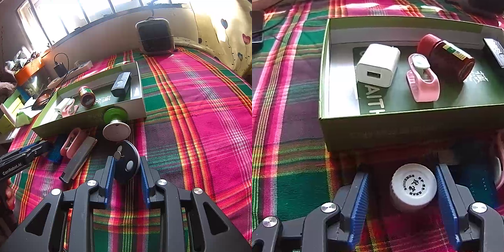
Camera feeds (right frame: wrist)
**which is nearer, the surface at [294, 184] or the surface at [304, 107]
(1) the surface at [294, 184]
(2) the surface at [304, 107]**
1

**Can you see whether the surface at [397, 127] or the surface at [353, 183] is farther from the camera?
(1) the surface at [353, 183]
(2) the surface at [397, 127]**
2

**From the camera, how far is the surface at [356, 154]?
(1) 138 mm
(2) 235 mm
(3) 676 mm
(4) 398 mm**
1

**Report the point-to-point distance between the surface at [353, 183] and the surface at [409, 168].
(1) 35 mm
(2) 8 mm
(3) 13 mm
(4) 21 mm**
1

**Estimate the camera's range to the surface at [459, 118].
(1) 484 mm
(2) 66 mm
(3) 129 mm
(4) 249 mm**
3

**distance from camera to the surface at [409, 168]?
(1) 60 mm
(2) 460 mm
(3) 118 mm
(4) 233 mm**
3

